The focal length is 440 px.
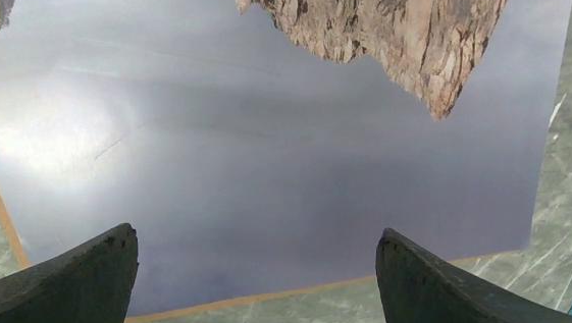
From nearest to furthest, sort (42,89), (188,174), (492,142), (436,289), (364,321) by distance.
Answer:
(436,289)
(42,89)
(188,174)
(492,142)
(364,321)

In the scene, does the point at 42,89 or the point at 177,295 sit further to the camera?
the point at 177,295

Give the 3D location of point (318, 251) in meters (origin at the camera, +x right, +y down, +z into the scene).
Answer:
(0.020, 0.054, 0.265)

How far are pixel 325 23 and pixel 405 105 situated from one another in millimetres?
61

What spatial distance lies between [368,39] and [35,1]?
6.06 inches

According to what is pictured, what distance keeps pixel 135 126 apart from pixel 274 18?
8.7 cm

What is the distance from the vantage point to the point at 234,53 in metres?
0.21

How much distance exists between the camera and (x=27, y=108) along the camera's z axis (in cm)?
20.8

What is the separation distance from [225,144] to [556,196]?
0.21 m

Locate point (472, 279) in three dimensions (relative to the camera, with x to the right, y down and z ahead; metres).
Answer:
(0.042, 0.027, 0.098)

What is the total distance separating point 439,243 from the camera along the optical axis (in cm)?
27.8

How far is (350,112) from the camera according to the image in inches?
9.24

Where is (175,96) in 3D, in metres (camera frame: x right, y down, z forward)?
(-0.054, -0.032, 0.217)

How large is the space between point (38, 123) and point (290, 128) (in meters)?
0.12

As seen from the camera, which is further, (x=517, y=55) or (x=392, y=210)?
(x=392, y=210)

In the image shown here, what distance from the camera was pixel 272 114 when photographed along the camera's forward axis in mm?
228

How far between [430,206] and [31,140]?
22.2 cm

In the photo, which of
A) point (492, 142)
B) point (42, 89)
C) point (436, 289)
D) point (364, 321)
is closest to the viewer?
point (436, 289)

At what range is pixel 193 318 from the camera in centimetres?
27.3

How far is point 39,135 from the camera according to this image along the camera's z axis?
0.21 meters

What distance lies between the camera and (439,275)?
9.9cm

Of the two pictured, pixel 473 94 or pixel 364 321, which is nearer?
pixel 473 94

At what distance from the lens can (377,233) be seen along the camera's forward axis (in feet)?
0.88
